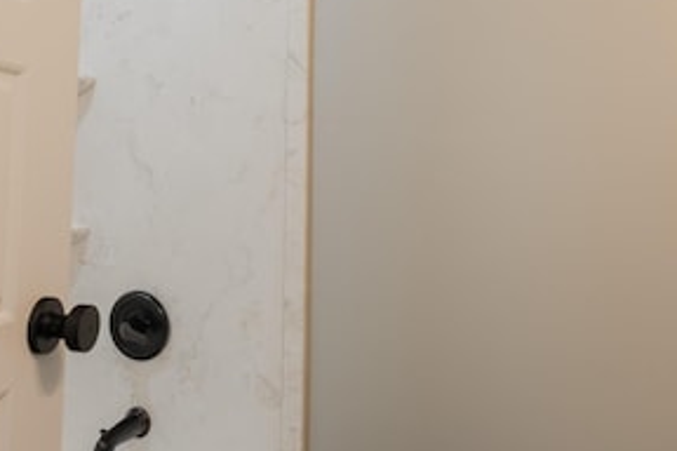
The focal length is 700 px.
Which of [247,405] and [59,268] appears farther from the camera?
[247,405]

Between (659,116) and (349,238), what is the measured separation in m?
0.72

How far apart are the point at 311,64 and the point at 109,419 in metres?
1.07

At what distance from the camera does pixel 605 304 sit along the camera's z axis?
1.52 metres

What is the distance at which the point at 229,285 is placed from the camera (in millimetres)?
1786

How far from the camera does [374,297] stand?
5.49ft

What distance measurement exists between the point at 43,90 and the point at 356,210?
0.94 metres

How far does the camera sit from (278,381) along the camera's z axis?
5.77ft

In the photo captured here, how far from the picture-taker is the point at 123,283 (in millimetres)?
1867

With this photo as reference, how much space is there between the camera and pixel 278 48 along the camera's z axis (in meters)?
1.69

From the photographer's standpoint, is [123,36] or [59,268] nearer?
[59,268]

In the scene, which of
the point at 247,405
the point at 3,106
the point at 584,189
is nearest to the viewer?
the point at 3,106

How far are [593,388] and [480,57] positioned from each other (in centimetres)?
74

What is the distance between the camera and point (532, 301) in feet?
5.13

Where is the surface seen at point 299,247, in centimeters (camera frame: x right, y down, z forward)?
(-10, 5, 171)

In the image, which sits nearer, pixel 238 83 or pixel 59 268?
pixel 59 268

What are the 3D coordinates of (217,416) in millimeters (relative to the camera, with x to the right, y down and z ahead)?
(-306, 464, 1815)

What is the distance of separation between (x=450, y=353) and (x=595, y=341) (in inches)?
12.0

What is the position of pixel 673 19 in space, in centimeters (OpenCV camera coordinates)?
(68, -43, 143)

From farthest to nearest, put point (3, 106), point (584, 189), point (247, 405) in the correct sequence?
point (247, 405)
point (584, 189)
point (3, 106)

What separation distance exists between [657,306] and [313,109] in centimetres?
85

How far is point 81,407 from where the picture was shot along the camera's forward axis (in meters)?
1.92

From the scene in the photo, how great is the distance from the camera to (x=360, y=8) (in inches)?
64.1
